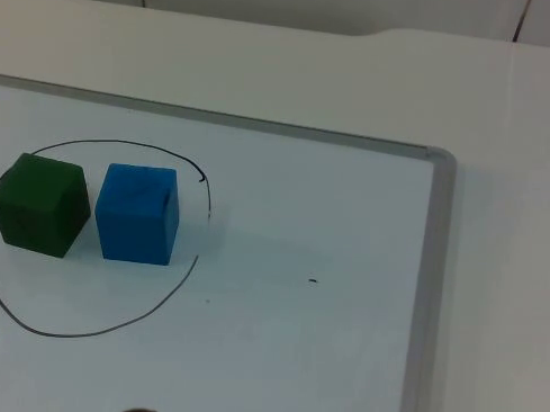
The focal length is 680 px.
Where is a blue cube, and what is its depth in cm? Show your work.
Pixel: (136, 208)
Opposite edges: (132, 260), (141, 166)
Apparent size = √((141 - 132)² + (260 - 166)²) = 94 px
True size ≈ 6.7 cm
Depth = focal length · true size / apparent size = 680 · 6.7 / 94 = 48.5 cm
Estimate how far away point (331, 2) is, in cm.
72.1
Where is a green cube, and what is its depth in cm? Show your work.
Pixel: (38, 199)
Opposite edges: (28, 249), (51, 160)
Apparent size = √((51 - 28)² + (249 - 160)²) = 92 px
True size ≈ 6.7 cm
Depth = focal length · true size / apparent size = 680 · 6.7 / 92 = 49.5 cm
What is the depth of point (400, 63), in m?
0.663
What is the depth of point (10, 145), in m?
0.586
